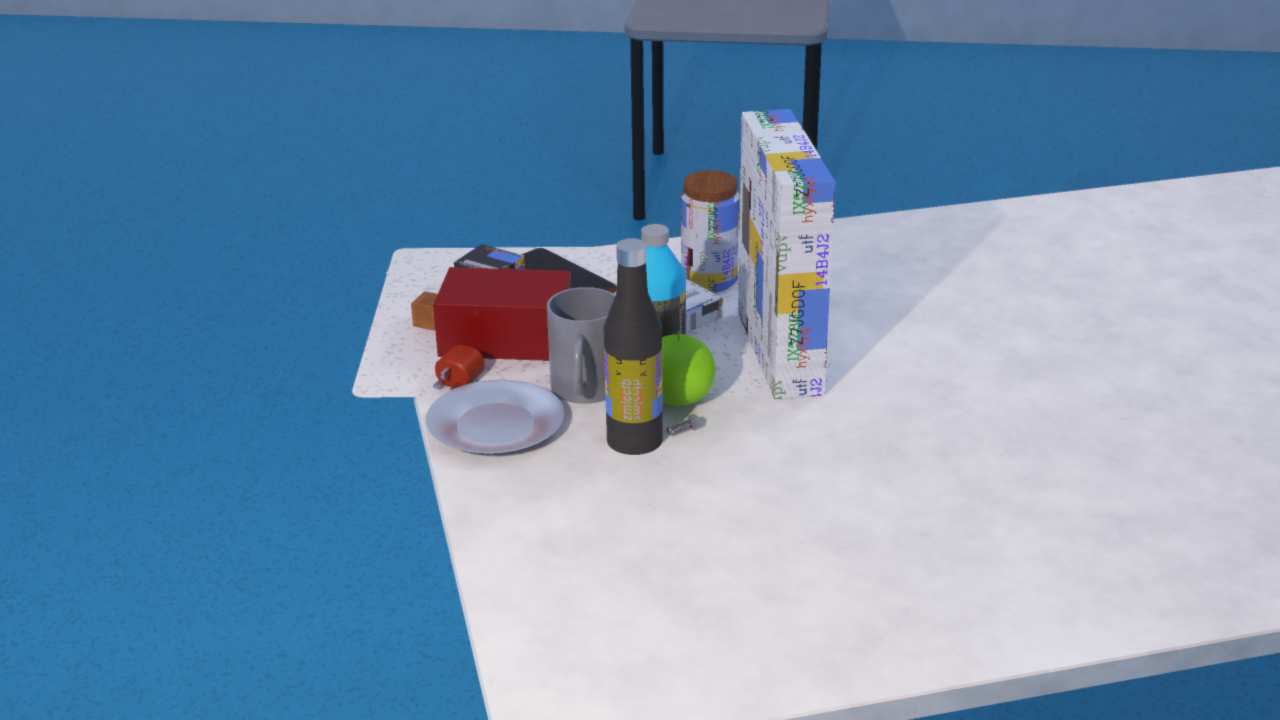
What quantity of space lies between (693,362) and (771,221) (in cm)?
17.2

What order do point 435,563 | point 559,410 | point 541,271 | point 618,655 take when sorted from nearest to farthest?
point 618,655
point 559,410
point 541,271
point 435,563

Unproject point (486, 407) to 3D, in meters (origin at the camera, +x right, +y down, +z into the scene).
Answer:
(-0.169, 0.052, 1.827)

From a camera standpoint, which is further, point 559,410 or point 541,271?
point 541,271

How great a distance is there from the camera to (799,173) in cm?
173.3

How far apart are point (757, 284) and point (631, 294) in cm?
25.3

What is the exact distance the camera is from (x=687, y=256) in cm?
204.6

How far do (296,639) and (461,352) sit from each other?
2.851 ft

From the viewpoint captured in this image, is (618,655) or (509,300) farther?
(509,300)

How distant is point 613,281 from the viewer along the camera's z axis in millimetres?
2091

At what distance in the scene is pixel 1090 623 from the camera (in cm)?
150.3

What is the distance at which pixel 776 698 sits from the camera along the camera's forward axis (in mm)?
1422

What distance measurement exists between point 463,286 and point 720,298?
0.307 meters

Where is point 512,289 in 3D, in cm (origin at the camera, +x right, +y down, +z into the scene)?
(-14.8, -8.2, 192.5)

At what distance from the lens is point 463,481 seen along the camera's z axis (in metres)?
1.712

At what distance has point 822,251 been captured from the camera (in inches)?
69.12

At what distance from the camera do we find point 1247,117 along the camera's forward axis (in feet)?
14.133

